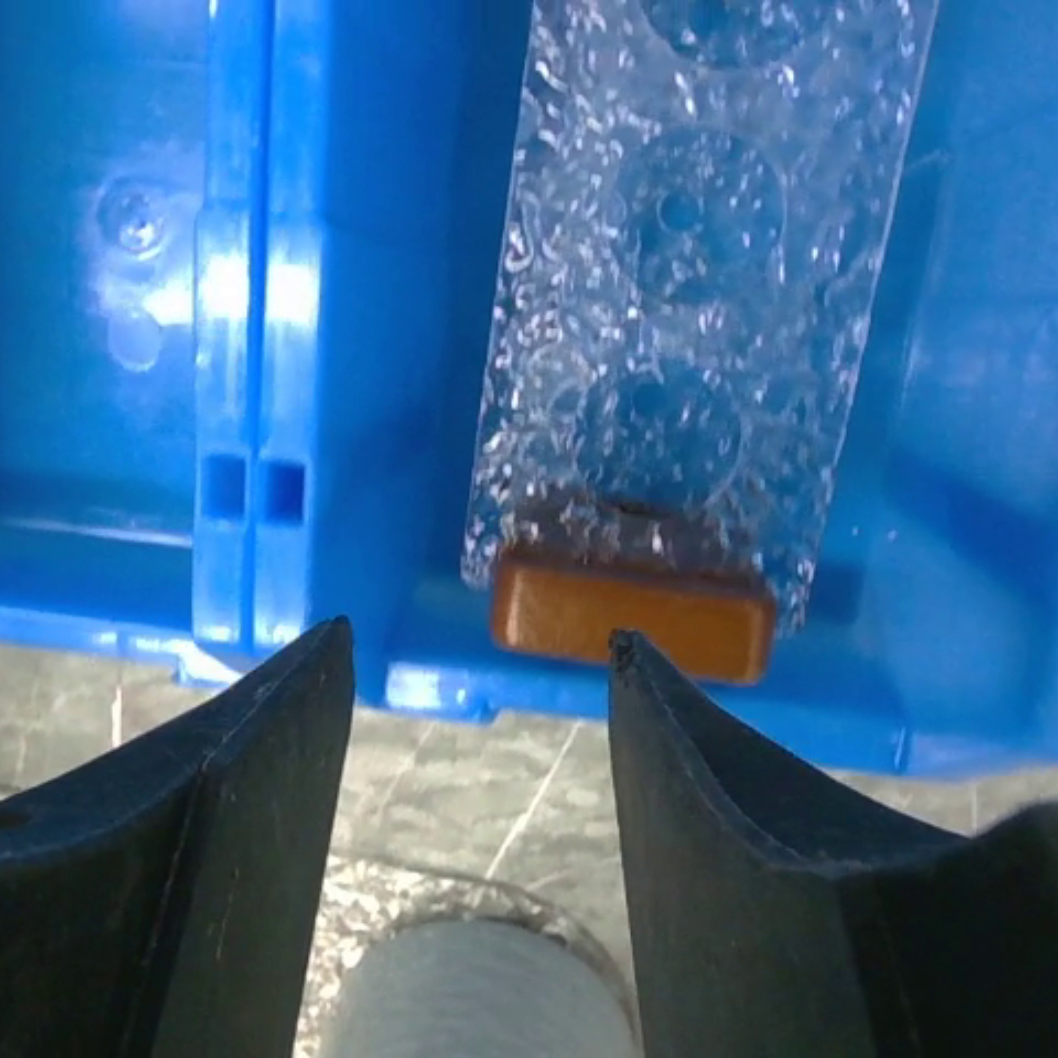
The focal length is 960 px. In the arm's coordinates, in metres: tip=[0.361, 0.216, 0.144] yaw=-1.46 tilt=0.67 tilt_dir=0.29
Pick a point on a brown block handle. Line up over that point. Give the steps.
Brown block handle: at (633, 607)
Spot straight below the gripper: (519, 560)
Gap right in the picture ~ 0.024 m
Gap up in the picture ~ -0.009 m
Picture right, in the arm's axes = (cos(yaw), sin(yaw)) = (cos(-1.46), sin(-1.46)) = (0.111, -0.994)
Picture up, in the arm's axes = (-sin(yaw), cos(yaw)) = (0.994, 0.111)
Move = gap right * picture right + gap up * picture up = 0.024 * (0.111, -0.994) + (-0.009) * (0.994, 0.111) = (-0.006, -0.025) m
Target = tip + move = (0.361, 0.216) + (-0.006, -0.025) = (0.355, 0.191) m
Length of the move = sqrt((-0.006)**2 + (-0.025)**2) = 0.026 m
Already lined up (within 0.02 m)? 0.026 >= 0.02, so no
